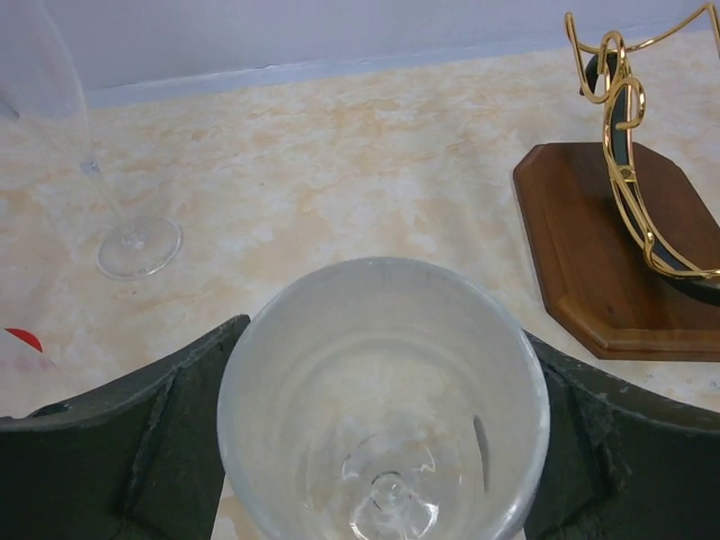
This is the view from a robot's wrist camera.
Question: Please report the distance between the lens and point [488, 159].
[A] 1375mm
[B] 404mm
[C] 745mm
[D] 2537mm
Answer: [B] 404mm

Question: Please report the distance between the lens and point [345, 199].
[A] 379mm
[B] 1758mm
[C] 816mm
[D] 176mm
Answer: [A] 379mm

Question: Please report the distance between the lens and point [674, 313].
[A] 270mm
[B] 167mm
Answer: [A] 270mm

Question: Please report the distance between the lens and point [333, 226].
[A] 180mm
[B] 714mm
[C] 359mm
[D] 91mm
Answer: [C] 359mm

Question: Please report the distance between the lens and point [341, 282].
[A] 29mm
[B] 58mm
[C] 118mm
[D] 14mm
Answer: [C] 118mm

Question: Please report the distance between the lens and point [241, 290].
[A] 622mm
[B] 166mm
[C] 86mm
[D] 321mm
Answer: [D] 321mm

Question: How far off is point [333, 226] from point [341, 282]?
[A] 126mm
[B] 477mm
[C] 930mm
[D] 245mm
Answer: [D] 245mm

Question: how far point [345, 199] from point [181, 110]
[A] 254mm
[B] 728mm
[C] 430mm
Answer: [A] 254mm

